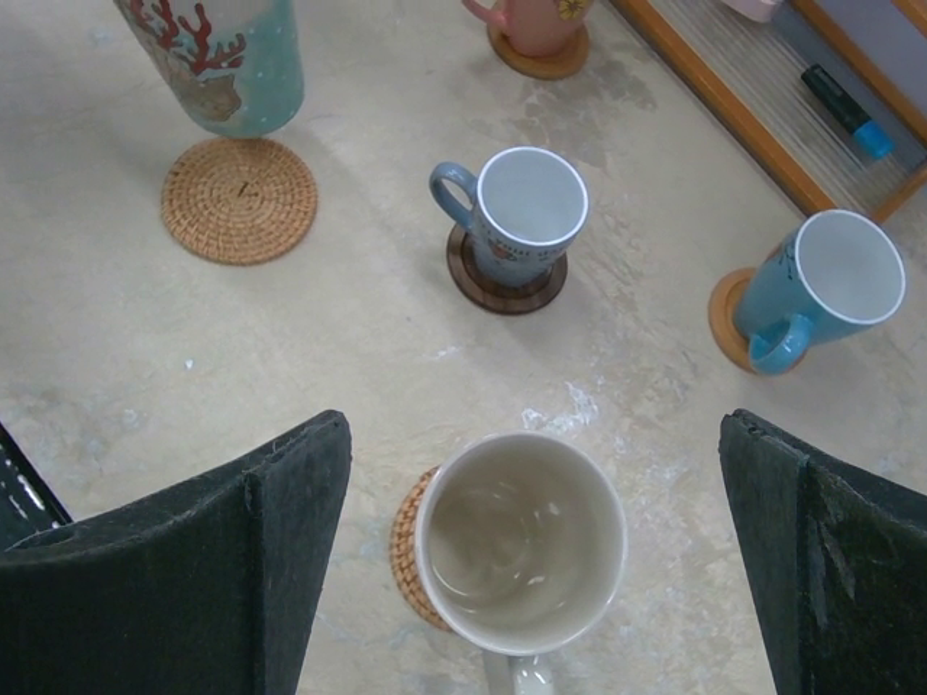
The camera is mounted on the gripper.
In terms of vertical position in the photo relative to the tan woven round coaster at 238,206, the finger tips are further down.
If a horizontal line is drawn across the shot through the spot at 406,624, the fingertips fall above it.
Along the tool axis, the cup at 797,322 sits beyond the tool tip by 0.187 m.
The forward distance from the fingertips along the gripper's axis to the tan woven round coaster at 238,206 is 0.262 m.
